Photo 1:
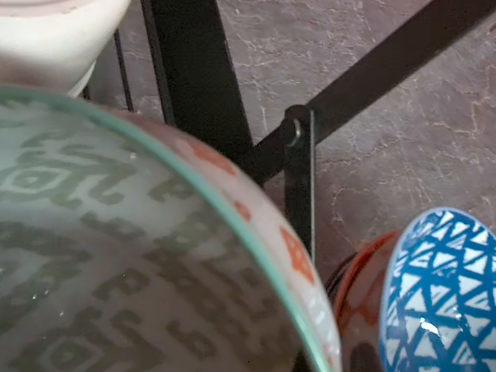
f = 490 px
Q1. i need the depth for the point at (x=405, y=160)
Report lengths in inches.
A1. 14.0 in.

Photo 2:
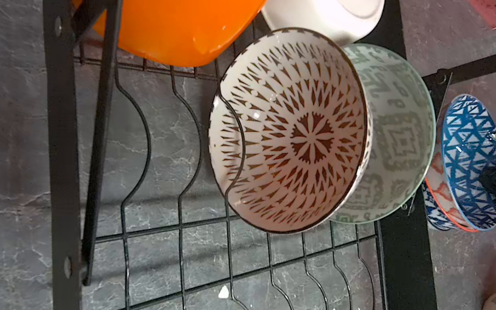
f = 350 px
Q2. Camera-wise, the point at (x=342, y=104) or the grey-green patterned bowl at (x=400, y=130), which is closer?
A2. The point at (x=342, y=104).

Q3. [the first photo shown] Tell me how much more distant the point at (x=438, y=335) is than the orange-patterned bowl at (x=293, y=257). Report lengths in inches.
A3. 5.6 in.

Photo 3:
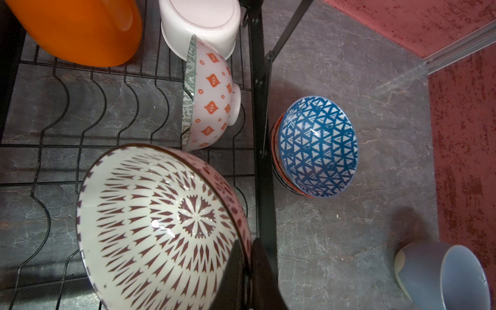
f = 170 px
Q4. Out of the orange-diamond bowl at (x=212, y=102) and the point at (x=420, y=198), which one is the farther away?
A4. The point at (x=420, y=198).

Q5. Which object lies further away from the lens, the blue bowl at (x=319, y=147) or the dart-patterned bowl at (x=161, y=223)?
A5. The blue bowl.

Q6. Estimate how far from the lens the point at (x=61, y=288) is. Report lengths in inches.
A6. 7.3 in.

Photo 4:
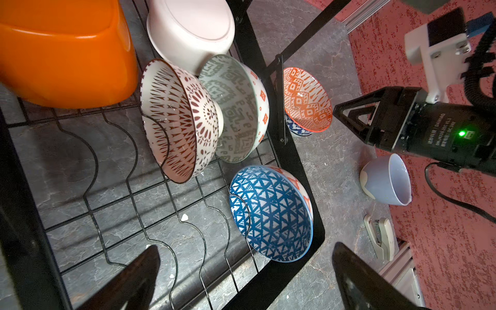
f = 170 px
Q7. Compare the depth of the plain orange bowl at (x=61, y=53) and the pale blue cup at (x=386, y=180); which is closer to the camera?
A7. The plain orange bowl.

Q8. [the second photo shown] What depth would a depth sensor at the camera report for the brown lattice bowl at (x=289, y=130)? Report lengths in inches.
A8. 10.2 in.

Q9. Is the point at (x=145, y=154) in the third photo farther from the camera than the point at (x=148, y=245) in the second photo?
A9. No.

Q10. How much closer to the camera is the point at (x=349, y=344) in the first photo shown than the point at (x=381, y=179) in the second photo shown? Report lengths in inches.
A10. 4.8 in.

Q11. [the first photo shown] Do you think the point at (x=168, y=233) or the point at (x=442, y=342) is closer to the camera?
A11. The point at (x=168, y=233).

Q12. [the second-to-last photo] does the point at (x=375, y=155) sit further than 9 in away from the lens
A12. Yes.

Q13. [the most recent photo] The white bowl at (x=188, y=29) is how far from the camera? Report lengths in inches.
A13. 7.7 in.

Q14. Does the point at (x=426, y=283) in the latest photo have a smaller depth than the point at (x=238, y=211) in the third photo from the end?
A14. No.

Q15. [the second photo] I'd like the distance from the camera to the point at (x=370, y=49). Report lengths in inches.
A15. 9.6 in.

